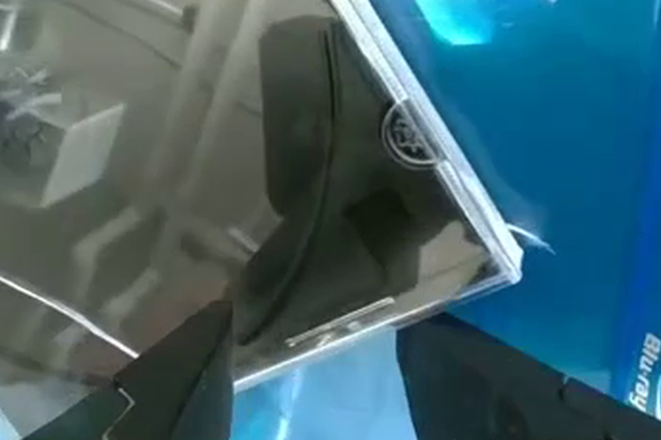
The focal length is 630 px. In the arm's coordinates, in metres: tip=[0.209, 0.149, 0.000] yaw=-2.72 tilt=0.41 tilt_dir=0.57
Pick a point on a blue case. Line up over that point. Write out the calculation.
Blue case: pixel (612, 47)
Where the gripper would land: (334, 337)
Offset right in the picture ≈ 0.033 m
Offset up in the picture ≈ 0.050 m
Picture right, in the arm's axes = (cos(yaw), sin(yaw)) = (cos(-2.72), sin(-2.72)) = (-0.912, -0.409)
Picture up, in the arm's axes = (-sin(yaw), cos(yaw)) = (0.409, -0.912)
Move = offset right · picture right + offset up · picture up = 0.033 · (-0.912, -0.409) + 0.050 · (0.409, -0.912) = (-0.010, -0.059) m
Target = tip + move = (0.209, 0.149) + (-0.010, -0.059) = (0.199, 0.090) m
Distance to move = √((-0.010)² + (-0.059)²) = 0.060 m
Lined up before moving (within 0.02 m)? 0.060 ≥ 0.02, so no
